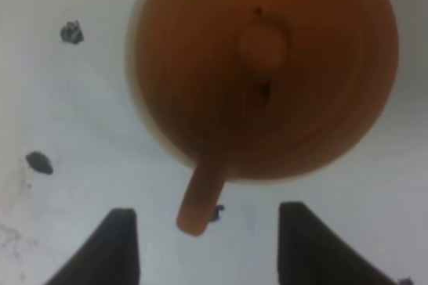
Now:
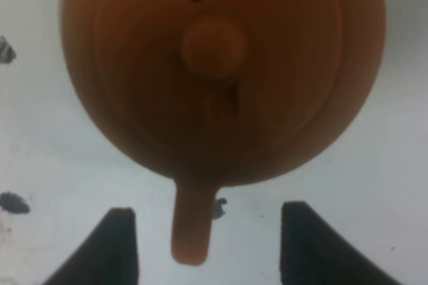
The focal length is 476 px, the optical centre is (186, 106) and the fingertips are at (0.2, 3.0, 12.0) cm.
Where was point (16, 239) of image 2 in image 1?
[32, 196]
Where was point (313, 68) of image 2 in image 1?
[333, 84]
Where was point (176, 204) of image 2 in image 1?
[192, 176]
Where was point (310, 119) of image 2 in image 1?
[321, 124]
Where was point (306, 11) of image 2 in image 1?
[337, 39]
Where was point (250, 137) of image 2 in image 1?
[270, 125]
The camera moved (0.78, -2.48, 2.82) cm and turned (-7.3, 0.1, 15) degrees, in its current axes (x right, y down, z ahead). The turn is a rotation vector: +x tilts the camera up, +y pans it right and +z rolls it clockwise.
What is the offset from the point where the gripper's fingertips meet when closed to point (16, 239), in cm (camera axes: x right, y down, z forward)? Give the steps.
Same point in image 1: (32, 196)
Lens distortion: small
With the camera's turn undone = (32, 196) rotated by (7.3, -0.1, -15) degrees = (54, 171)
Parallax in y = 171 - 239 = -68 px
Pixels from centre = 171 - 106 = 65 px
Depth = (focal length * move down - pixels from centre * move ahead) / parallax = (476 * (-2.48) - 65 * 2.82) / (-68) = (-1180.48 - 183.3) / (-68) = -1363.78 / (-68) = 20.1 cm
Right of the camera = (x - centre x) * depth / focal length = (16 - 186) * 20.1 / 476 = -7.2 cm
Down from the camera = (y - centre y) * depth / focal length = (239 - 106) * 20.1 / 476 = 5.6 cm
Offset = (right, down, depth) - fingertips = (-7.2, 5.6, 20.1) - (0.2, 3.0, 12.0) = (-7.4, 2.6, 8.1) cm
Between the fingers? no
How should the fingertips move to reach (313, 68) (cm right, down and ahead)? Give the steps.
Same point in image 1: (333, 84)
Lens distortion: small
With the camera's turn undone = (333, 84) rotated by (7.3, -0.1, -15) degrees = (316, -15)
Parallax in y = -15 - 68 = -83 px
Pixels from centre = -15 - 106 = -121 px
Depth = (focal length * move down - pixels from centre * move ahead) / parallax = (476 * (-2.48) - (-121) * 2.82) / (-83) = (-1180.48 - (-341.22)) / (-83) = -839.26 / (-83) = 10.1 cm
Right of the camera = (x - centre x) * depth / focal length = (313 - 186) * 10.1 / 476 = 2.7 cm
Down from the camera = (y - centre y) * depth / focal length = (68 - 106) * 10.1 / 476 = -0.8 cm
Offset = (right, down, depth) - fingertips = (2.7, -0.8, 10.1) - (0.2, 3.0, 12.0) = (2.5, -3.8, -1.9) cm
Between the fingers? no
